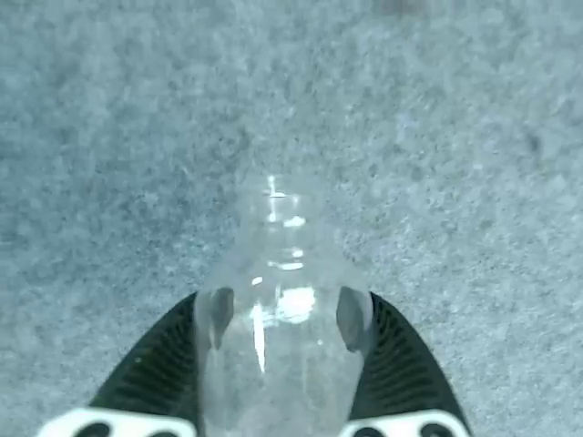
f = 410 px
For this image, determine the depth of point (409, 90). Reply in plain English.
Answer:
Point (409, 90) has a depth from the camera of 159 mm.
I want to know how far point (371, 227) is from the camera. Reply in plain English.
Answer:
The camera depth at point (371, 227) is 165 mm.
Seen from the camera, which is farther off, point (429, 223) or point (81, 221)? Reply in plain English.
Answer:
Of the two, point (429, 223) and point (81, 221), the farther is point (429, 223).
